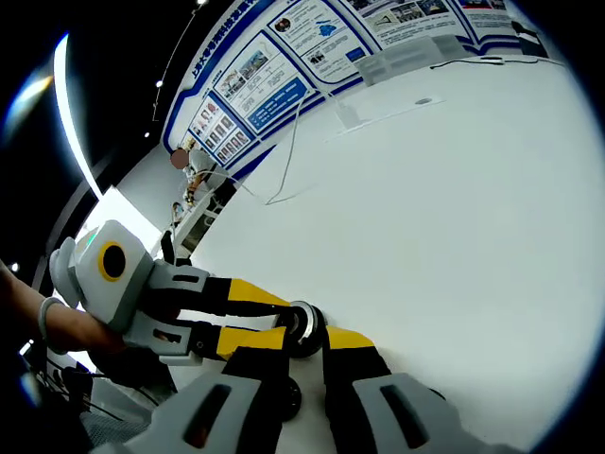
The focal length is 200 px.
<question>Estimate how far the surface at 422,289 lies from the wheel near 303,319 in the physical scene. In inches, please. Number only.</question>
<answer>3.2</answer>
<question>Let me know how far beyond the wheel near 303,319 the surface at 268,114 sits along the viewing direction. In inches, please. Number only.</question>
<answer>83.0</answer>
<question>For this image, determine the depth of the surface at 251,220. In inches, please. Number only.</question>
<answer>15.4</answer>
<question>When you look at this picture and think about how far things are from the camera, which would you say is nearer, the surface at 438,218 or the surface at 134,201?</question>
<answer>surface at 438,218</answer>
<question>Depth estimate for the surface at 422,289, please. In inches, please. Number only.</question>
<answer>4.3</answer>
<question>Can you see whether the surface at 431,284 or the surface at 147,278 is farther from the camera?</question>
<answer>surface at 147,278</answer>
